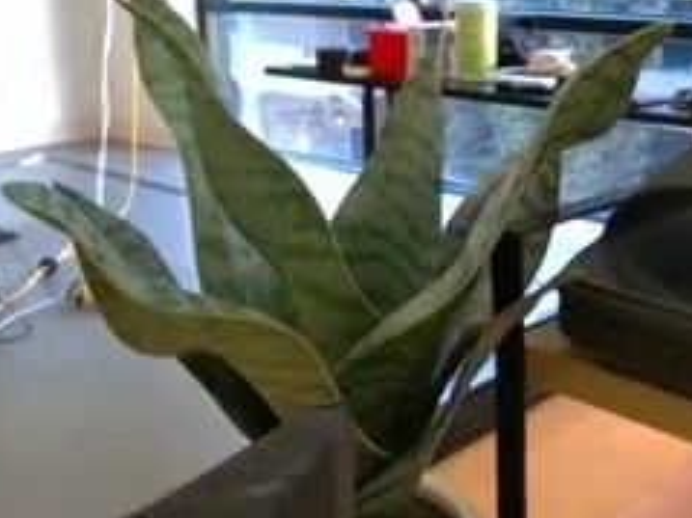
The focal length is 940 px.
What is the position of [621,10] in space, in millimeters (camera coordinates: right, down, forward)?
(1058, -956, 3505)

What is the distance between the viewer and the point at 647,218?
0.266m

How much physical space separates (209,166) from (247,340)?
72 millimetres

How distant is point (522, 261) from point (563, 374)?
0.033 m

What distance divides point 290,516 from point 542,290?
0.583 ft

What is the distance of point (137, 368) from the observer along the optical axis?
9.402ft

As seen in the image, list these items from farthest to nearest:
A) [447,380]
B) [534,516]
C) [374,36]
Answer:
[374,36] → [534,516] → [447,380]

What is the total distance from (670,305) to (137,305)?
0.399 ft

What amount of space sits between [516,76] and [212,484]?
2.223 meters

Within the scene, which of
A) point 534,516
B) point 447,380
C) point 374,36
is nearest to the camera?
point 447,380

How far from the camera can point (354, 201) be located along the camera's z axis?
0.964 feet

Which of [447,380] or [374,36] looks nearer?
[447,380]

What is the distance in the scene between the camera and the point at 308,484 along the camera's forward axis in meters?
0.085

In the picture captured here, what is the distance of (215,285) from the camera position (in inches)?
11.07

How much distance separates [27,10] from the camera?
4708mm

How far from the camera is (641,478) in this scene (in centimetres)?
45.7

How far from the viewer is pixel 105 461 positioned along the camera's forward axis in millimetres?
2354

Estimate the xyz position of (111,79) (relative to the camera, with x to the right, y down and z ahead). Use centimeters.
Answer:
(-117.2, -91.6, 506.0)

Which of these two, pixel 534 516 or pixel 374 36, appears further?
pixel 374 36

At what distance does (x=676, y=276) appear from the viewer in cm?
23.9

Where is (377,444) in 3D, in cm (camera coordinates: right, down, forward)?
(1.0, 5.3, 26.7)

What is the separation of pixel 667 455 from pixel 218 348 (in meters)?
0.330
